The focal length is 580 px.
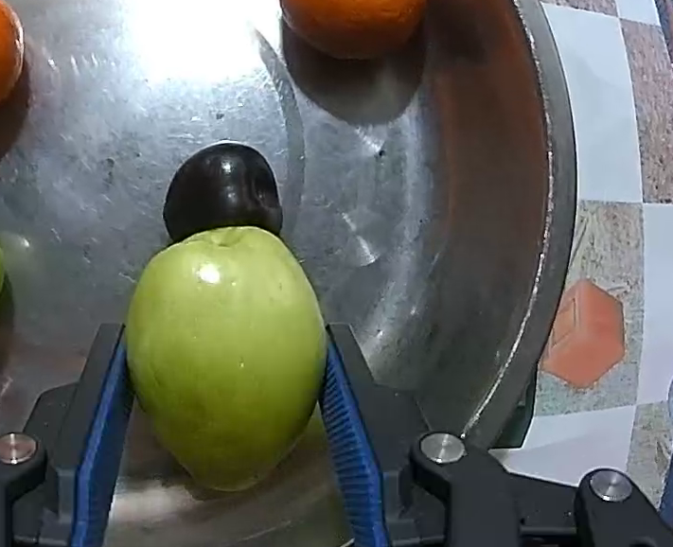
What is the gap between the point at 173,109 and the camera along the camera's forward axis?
0.143m

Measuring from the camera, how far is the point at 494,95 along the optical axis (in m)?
0.137

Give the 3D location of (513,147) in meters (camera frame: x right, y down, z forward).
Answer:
(0.044, -0.029, 0.135)

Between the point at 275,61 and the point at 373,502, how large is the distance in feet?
0.378

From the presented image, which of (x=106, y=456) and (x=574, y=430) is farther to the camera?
(x=574, y=430)

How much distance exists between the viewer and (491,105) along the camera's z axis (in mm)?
138

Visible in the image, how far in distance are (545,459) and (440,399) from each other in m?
0.053

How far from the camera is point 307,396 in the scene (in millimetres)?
109

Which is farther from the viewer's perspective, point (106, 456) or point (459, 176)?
point (459, 176)

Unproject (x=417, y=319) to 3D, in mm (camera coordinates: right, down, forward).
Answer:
(21, 12, 148)

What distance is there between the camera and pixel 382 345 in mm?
148

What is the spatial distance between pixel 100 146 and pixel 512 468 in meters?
0.146

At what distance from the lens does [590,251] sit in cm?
16.2

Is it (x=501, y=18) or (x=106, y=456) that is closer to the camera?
(x=106, y=456)

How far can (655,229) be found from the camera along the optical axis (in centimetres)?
16.7

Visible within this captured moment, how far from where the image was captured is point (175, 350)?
0.099 metres

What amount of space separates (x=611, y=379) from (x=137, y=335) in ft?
0.451

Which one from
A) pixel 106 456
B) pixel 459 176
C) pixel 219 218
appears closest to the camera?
pixel 106 456

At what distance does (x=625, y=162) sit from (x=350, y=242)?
93 millimetres

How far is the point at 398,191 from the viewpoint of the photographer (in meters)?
0.152

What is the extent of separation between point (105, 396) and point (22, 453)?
0.073 ft

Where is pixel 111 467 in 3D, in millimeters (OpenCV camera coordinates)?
(-35, 33, 87)

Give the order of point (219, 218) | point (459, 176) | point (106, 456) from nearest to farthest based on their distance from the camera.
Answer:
1. point (106, 456)
2. point (219, 218)
3. point (459, 176)
